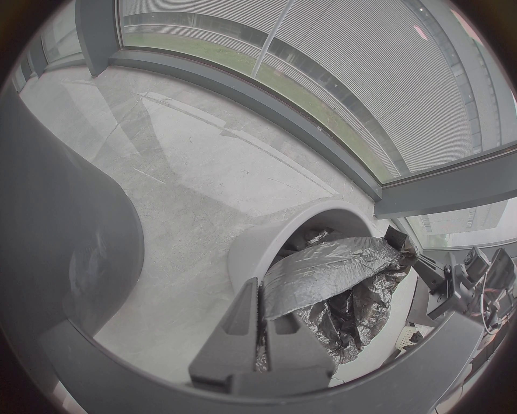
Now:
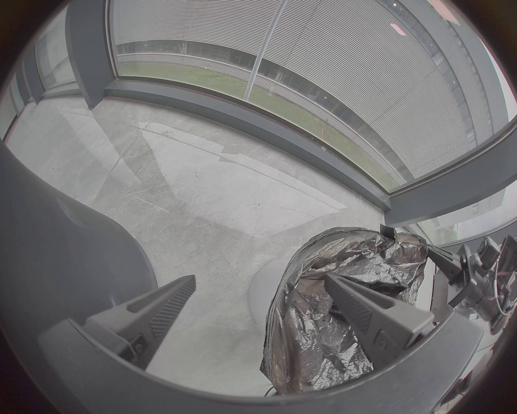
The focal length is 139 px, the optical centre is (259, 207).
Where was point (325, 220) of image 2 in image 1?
[312, 197]
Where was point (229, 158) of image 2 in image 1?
[223, 127]
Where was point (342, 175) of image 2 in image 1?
[335, 158]
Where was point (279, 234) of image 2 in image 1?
[264, 203]
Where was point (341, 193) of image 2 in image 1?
[332, 175]
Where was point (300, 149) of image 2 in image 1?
[295, 125]
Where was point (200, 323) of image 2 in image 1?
[180, 280]
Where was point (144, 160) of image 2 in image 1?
[143, 124]
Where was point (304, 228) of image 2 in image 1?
[290, 202]
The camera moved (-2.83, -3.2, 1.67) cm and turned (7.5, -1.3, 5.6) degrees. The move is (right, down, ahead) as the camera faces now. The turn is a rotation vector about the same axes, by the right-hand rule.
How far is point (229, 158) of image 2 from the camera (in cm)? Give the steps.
In image 1: (223, 127)
Lens distortion: too large to triangulate
Depth by eye: about 34.7 cm
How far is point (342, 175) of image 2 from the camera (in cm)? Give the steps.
In image 1: (335, 158)
Lens distortion: too large to triangulate
Depth by eye: about 44.4 cm
